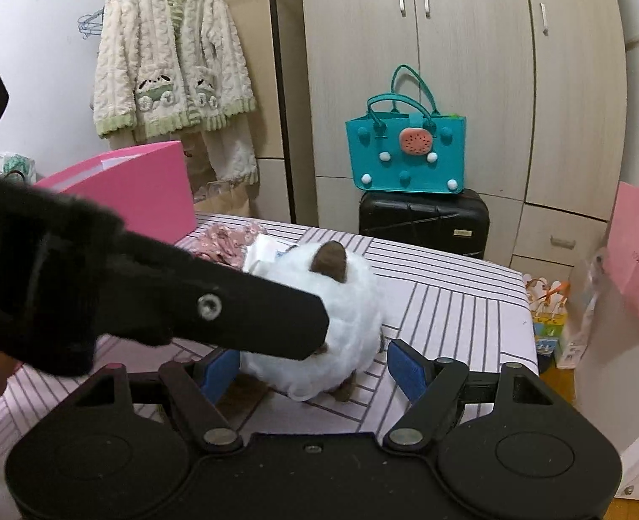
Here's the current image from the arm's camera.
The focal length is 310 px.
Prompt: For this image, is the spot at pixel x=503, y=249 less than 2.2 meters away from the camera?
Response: Yep

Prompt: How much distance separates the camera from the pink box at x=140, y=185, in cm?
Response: The pink box at x=140, y=185 sits about 27.4 centimeters away.

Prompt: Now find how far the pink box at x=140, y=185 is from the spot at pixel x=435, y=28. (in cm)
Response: I'd say 88.7 centimeters.

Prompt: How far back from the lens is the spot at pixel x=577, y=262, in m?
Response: Somewhere near 0.823 meters.

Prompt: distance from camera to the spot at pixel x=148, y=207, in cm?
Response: It's 29.0 centimeters away.

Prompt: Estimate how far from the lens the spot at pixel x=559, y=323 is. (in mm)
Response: About 811 millimeters from the camera.

